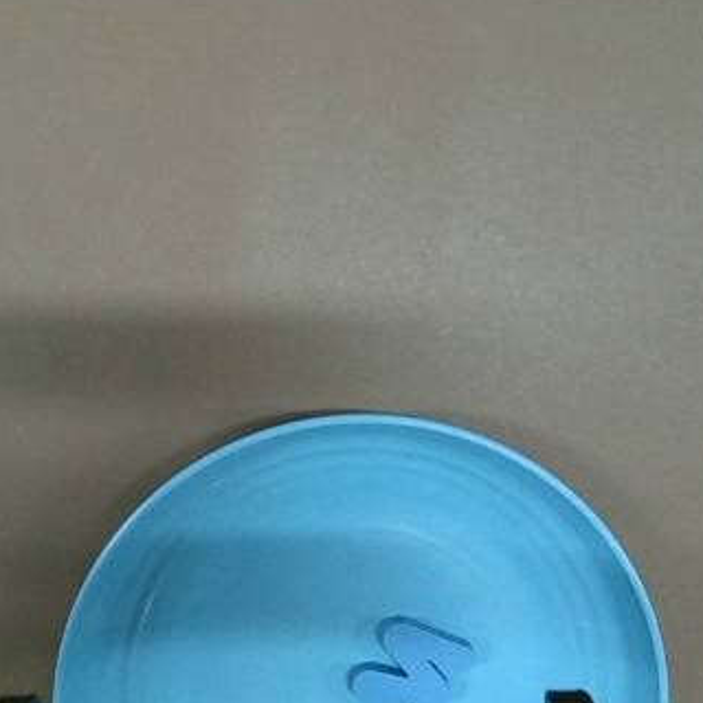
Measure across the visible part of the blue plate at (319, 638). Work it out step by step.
Physical size ≈ 19.2 cm
Opposite edges: (58, 666), (664, 666)
Apparent size = 664 − 58 = 606 px
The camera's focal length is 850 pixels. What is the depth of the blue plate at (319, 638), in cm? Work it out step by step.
Distance = focal length × physical size ÷ apparent size = 850 × 19.2 ÷ 606 = 26.9 cm
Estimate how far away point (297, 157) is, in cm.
27.9
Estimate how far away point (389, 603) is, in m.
0.287
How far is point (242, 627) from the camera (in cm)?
28.6
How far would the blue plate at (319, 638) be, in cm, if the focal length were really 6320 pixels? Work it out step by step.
Distance = focal length × physical size ÷ apparent size = 6320 × 19.2 ÷ 606 = 200.2 cm
